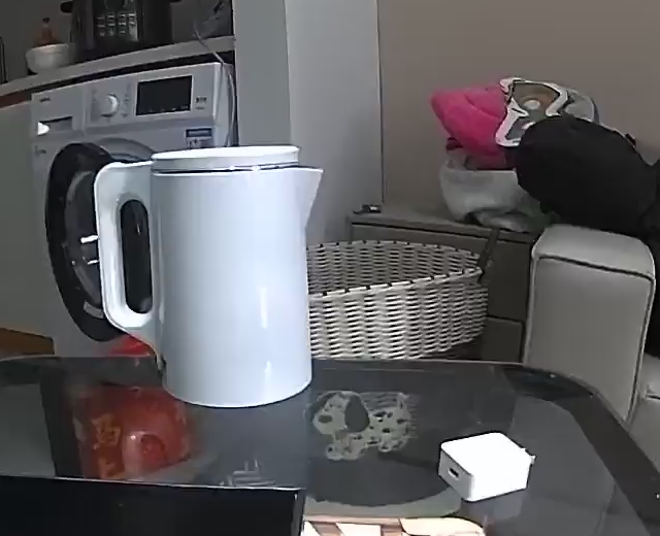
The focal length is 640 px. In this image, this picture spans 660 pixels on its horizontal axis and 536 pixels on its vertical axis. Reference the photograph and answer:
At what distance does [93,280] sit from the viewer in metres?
1.52

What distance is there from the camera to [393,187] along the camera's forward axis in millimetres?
1774

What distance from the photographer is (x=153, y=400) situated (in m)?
0.56

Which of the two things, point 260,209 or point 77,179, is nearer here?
point 260,209

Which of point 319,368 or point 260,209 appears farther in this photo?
point 319,368

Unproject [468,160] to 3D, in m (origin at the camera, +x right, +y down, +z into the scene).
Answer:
(0.309, -0.247, 1.378)

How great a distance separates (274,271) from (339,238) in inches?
40.39

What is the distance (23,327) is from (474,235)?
144.5cm

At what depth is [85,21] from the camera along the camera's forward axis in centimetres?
149.6

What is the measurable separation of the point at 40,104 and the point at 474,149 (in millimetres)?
1074

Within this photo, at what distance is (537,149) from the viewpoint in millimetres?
1115

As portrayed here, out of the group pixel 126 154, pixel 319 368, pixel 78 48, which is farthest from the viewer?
pixel 78 48

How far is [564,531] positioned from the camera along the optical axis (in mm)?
369

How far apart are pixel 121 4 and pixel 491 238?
1.07 meters

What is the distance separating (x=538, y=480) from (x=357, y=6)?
1.40m

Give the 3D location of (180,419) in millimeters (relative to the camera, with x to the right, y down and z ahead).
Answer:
(-127, 128, 520)

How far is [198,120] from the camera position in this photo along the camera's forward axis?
51.95 inches

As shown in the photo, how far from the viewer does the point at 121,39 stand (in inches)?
59.42

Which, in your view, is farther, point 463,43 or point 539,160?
point 463,43

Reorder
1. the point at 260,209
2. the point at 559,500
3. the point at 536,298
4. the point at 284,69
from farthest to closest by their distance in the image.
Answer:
the point at 284,69 > the point at 536,298 > the point at 260,209 > the point at 559,500

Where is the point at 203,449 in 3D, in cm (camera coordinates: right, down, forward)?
(-9.7, 14.0, 46.9)

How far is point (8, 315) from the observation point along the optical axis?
1920 millimetres

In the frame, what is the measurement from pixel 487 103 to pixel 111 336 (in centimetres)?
101.7
